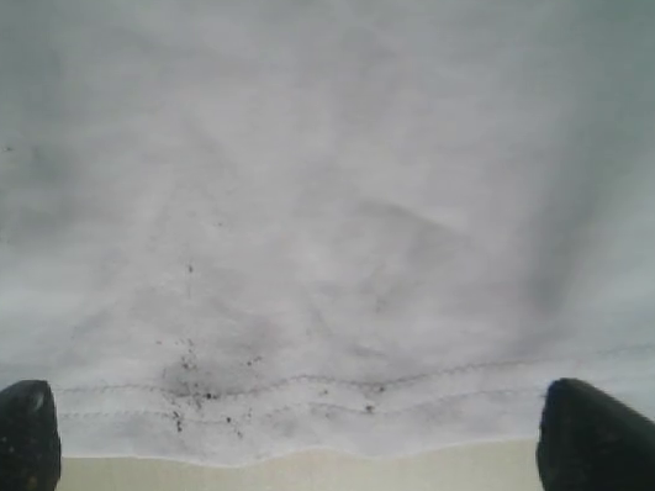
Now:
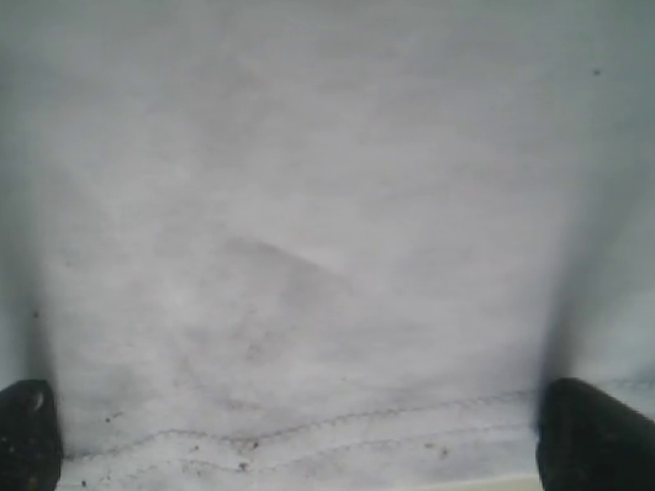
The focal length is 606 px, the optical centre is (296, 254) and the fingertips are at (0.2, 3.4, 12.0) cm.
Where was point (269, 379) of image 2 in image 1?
[394, 330]
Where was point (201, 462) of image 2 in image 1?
[329, 405]
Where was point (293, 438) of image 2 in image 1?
[416, 385]
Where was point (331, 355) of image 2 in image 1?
[450, 310]
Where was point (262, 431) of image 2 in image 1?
[387, 377]
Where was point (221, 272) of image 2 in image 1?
[352, 231]
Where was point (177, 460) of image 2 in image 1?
[306, 404]
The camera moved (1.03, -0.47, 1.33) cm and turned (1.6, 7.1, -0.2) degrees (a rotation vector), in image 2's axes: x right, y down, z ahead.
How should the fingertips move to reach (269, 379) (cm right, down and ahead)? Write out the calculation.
Match in image 1: (394, 330)
Lens distortion: small
Corrected for the turn = (394, 330) rotated by (-1.6, -7.1, 0.2) degrees = (318, 346)
Parallax in x = 318 - 269 = 49 px
Pixels from centre = 318 - 296 = 22 px
Depth = (focal length * move right - pixels from centre * move ahead) / parallax = (606 * 1.03 - 22 * 1.33) / 49 = (624.18 - 29.26) / 49 = 594.92 / 49 = 12.1 cm
Right of the camera = (x - centre x) * depth / focal length = (269 - 296) * 12.1 / 606 = -0.5 cm
Down from the camera = (y - centre y) * depth / focal length = (379 - 254) * 12.1 / 606 = 2.5 cm
Offset = (right, down, depth) - fingertips = (-0.5, 2.5, 12.1) - (0.2, 3.4, 12.0) = (-0.7, -0.9, 0.1) cm
If I closed now, would that point be between the fingertips? yes
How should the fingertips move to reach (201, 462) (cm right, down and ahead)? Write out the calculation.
Match in image 1: (329, 405)
Lens distortion: small
Corrected for the turn = (329, 405) rotated by (-1.6, -7.1, 0.2) degrees = (253, 423)
Parallax in x = 253 - 201 = 52 px
Pixels from centre = 253 - 296 = -43 px
Depth = (focal length * move right - pixels from centre * move ahead) / parallax = (606 * 1.03 - (-43) * 1.33) / 52 = (624.18 - (-57.19)) / 52 = 681.37 / 52 = 13.1 cm
Right of the camera = (x - centre x) * depth / focal length = (201 - 296) * 13.1 / 606 = -2.1 cm
Down from the camera = (y - centre y) * depth / focal length = (462 - 254) * 13.1 / 606 = 4.5 cm
Offset = (right, down, depth) - fingertips = (-2.1, 4.5, 13.1) - (0.2, 3.4, 12.0) = (-2.3, 1.1, 1.1) cm
If I closed now, would that point be between the fingertips? maybe
